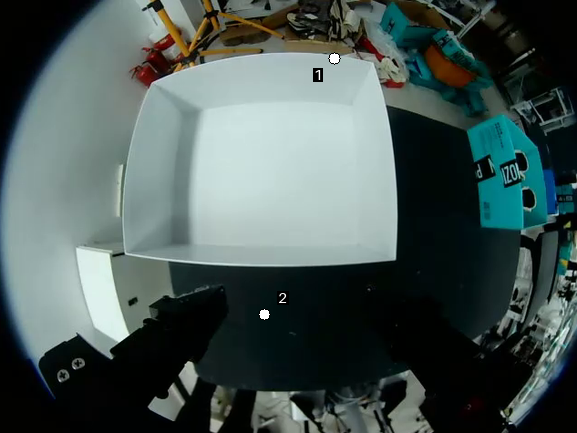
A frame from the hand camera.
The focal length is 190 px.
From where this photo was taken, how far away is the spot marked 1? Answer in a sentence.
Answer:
Seen from the camera, the spot marked 1 lies at a depth of 21.6 cm.
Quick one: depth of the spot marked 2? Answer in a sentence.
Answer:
The camera is separated from the spot marked 2 by 34.2 cm.
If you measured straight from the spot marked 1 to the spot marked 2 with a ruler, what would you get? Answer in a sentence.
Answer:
Measured in 3D, the distance from the spot marked 1 to the spot marked 2 is 46.7 cm.
